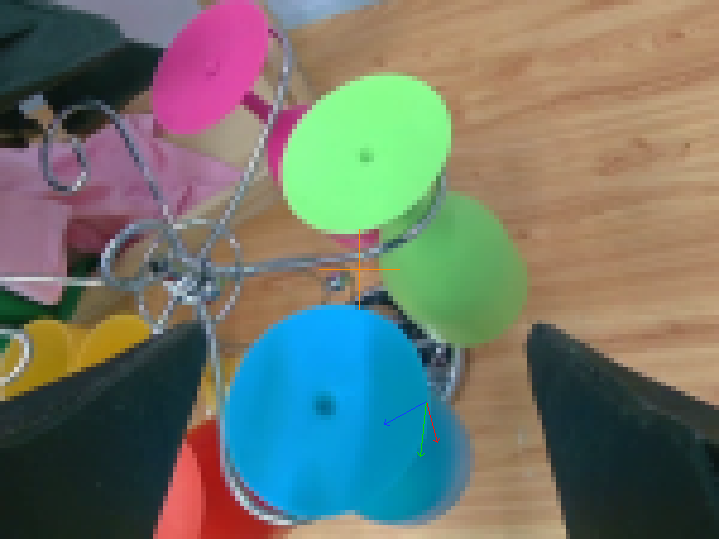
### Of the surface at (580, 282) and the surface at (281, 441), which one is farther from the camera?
The surface at (580, 282).

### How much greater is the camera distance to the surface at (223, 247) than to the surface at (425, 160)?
0.449 m.

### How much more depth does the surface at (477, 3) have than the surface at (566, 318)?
0.129 m.

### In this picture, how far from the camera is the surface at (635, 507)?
0.085 m.

